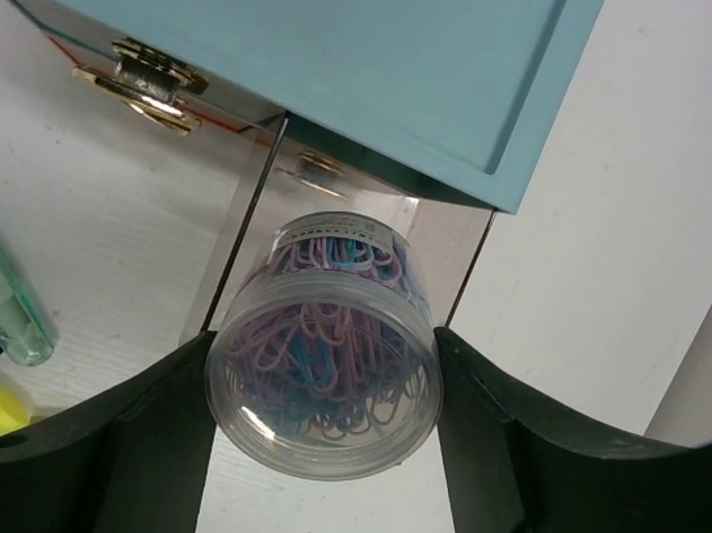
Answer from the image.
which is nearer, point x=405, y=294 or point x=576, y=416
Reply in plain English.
Point x=576, y=416, it seems.
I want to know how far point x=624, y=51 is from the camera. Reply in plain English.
It's 35.2 cm away.
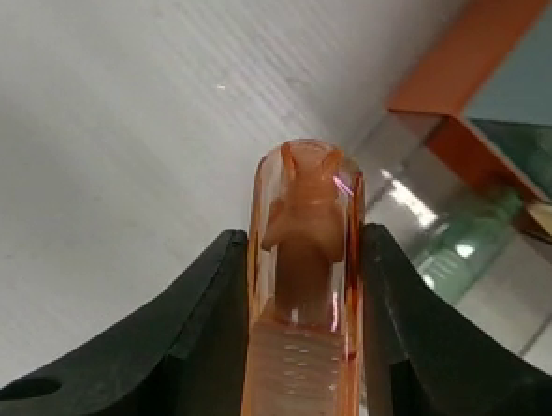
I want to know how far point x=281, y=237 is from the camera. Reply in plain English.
It's 14.4 cm away.
